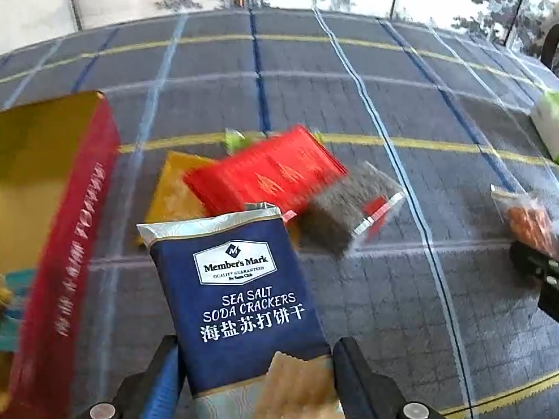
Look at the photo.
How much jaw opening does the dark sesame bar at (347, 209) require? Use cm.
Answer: roughly 3.6 centimetres
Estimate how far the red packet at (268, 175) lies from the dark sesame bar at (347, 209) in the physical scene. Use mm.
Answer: I'd say 52 millimetres.
